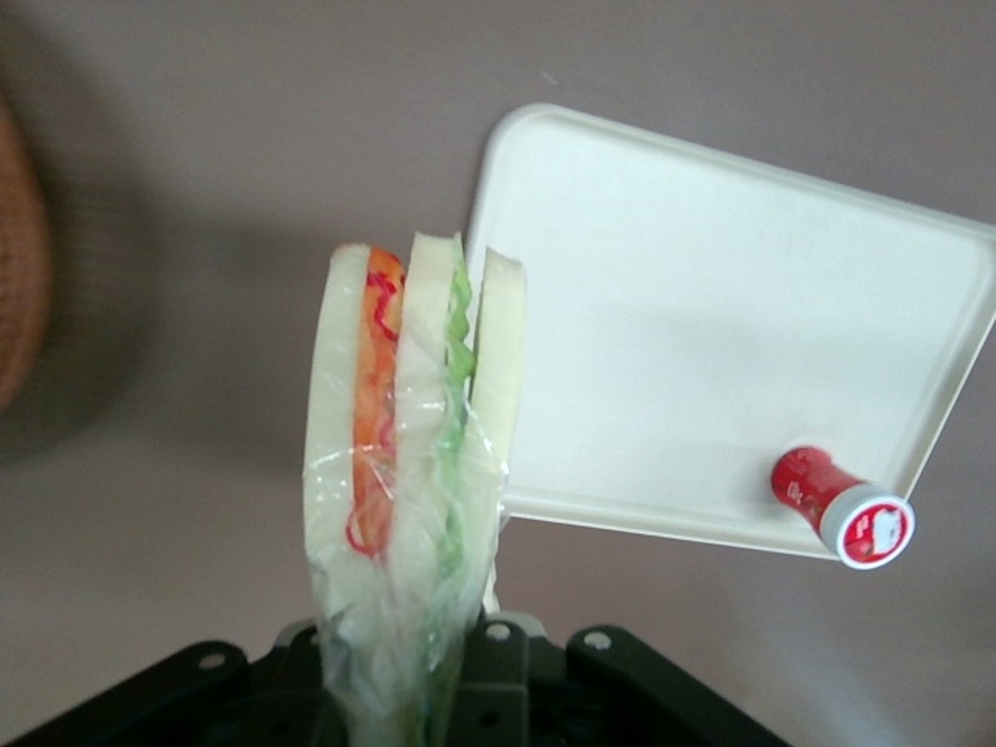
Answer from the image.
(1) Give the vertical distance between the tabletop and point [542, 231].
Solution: 0.0 inches.
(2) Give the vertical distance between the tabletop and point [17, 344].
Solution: 2.2 inches.
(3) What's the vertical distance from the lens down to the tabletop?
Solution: 15.1 inches.
